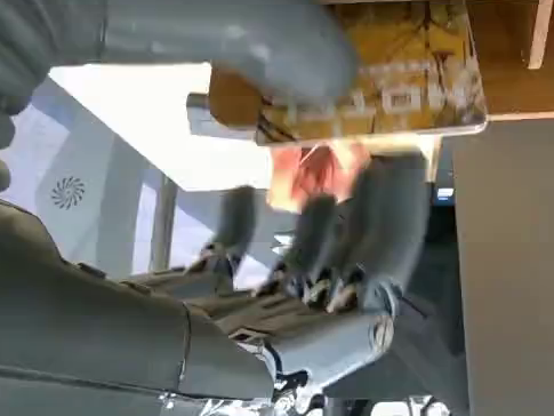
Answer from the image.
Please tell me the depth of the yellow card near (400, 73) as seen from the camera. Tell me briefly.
It's about 12.8 centimeters away.
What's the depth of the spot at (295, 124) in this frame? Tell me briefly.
Roughly 13.0 centimeters.
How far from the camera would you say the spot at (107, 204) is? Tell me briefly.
140.0 centimeters or so.
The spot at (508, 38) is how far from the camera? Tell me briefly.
The spot at (508, 38) sits about 13.7 centimeters away.
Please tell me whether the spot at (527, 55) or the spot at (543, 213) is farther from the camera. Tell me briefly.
The spot at (543, 213) is deeper.
